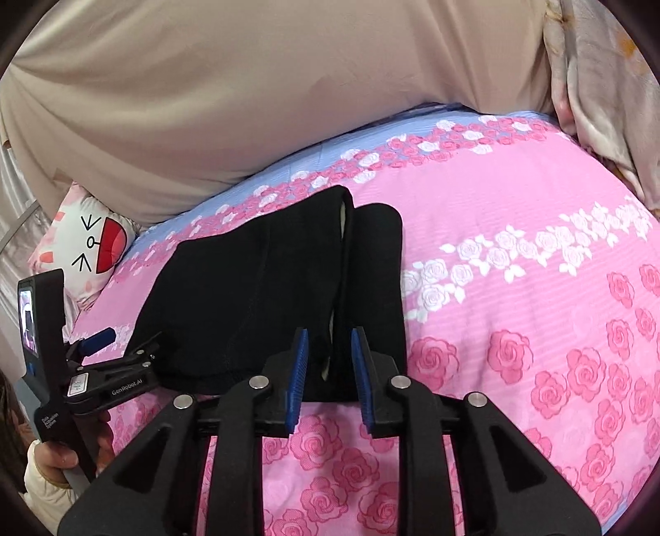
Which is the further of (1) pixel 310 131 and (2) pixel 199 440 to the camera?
(1) pixel 310 131

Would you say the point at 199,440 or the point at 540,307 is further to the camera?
the point at 540,307

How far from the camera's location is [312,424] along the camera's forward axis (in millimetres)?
155

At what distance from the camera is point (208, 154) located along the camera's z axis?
1.390 ft

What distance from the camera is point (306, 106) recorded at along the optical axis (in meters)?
0.343

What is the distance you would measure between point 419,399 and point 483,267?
0.154 m

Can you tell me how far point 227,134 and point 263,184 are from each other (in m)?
0.141

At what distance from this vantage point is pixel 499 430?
52 mm

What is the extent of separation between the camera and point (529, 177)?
22.3 centimetres

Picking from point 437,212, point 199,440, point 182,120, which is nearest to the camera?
point 199,440

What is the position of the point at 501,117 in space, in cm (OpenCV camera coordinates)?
(31.2, -27.7, 32.6)

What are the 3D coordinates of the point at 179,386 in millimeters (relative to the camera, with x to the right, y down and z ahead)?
(-147, 115, 201)

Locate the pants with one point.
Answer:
(256, 297)

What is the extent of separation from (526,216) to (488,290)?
4.10 inches

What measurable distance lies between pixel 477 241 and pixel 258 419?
21.4 cm

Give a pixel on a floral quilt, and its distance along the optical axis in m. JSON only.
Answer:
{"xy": [495, 196], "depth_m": 0.227}

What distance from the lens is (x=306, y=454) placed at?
0.142 metres

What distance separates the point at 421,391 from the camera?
0.073 m

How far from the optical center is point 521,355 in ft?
0.416
